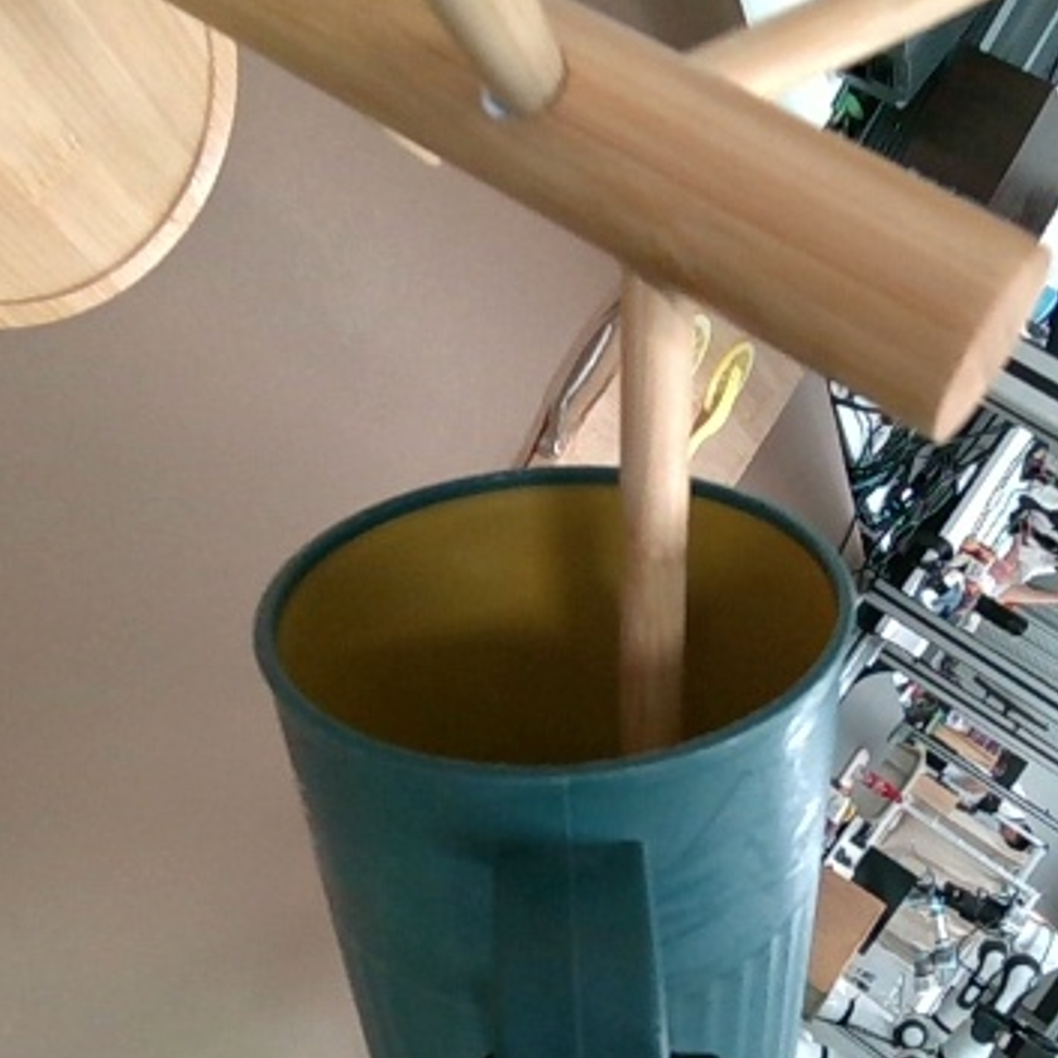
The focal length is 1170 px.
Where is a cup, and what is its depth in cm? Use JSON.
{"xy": [558, 846], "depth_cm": 13.2}
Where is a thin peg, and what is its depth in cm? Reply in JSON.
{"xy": [651, 517], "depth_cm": 16.4}
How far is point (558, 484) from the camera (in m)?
0.18
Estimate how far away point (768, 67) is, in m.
0.15
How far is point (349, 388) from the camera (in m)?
0.52
